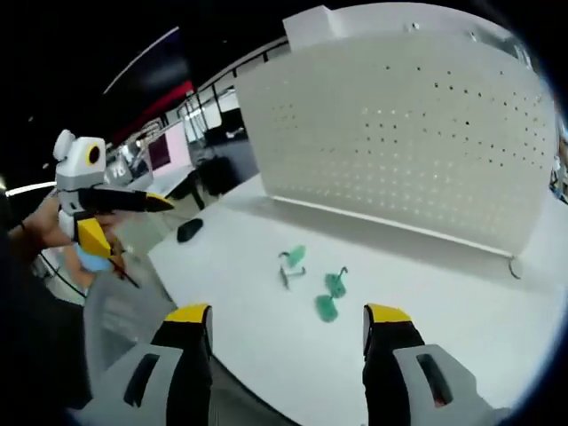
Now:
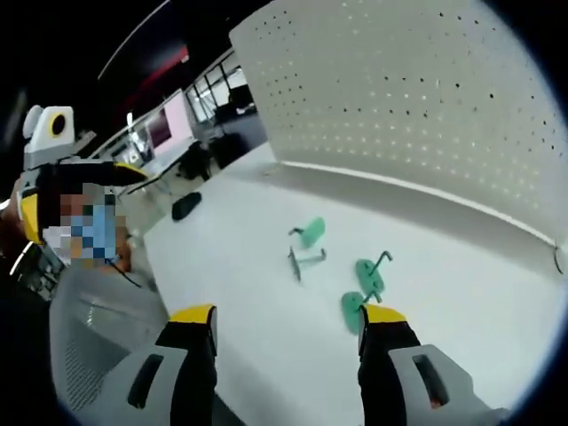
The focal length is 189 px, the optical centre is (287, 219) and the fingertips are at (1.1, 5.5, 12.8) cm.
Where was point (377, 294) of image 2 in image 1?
[339, 296]
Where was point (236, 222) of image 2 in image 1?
[236, 247]
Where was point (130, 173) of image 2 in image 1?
[159, 202]
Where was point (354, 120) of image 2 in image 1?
[339, 159]
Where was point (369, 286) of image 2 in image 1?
[335, 291]
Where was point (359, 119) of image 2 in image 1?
[343, 158]
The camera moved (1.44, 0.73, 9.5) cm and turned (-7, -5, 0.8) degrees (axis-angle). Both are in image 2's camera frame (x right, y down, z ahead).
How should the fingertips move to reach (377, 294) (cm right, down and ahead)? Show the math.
Match in image 1: (339, 296)
Lens distortion: significant, but it mostly cancels in the depth
Corrected for the turn = (339, 296) rotated by (7, 5, -0.8) degrees = (356, 271)
Parallax in y = 271 - 294 = -23 px
Pixels from centre = 271 - 219 = 52 px
Depth = (focal length · move down - pixels from centre · move ahead) / parallax = (189 · 0.73 - 52 · 9.5) / (-23) = (137.97 - 494) / (-23) = -356.03 / (-23) = 15.5 cm
Right of the camera ≈ 8.6 cm
Down from the camera ≈ 7.1 cm
From the fingertips = (right, down, depth) - fingertips = (8.6, 7.1, 15.5) - (1.1, 5.5, 12.8) = (7.5, 1.6, 2.7) cm
Is that point where the fingertips would close? no
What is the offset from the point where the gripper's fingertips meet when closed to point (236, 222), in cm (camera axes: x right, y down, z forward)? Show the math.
Match in image 1: (236, 247)
Lens distortion: small
Corrected for the turn = (236, 247) rotated by (7, 5, -0.8) degrees = (254, 224)
Parallax in x = 254 - 236 = 18 px
Pixels from centre = 254 - 287 = -33 px
Depth = (focal length · move right - pixels from centre · move ahead) / parallax = (189 · 1.44 - (-33) · 9.5) / 18 = (272.16 - (-313.5)) / 18 = 585.66 / 18 = 32.5 cm
Right of the camera ≈ -9.0 cm
Down from the camera ≈ 0.5 cm
From the fingertips = (right, down, depth) - fingertips = (-9.0, 0.5, 32.5) - (1.1, 5.5, 12.8) = (-10.1, -5.0, 19.7) cm
Is that point where the fingertips would close? no
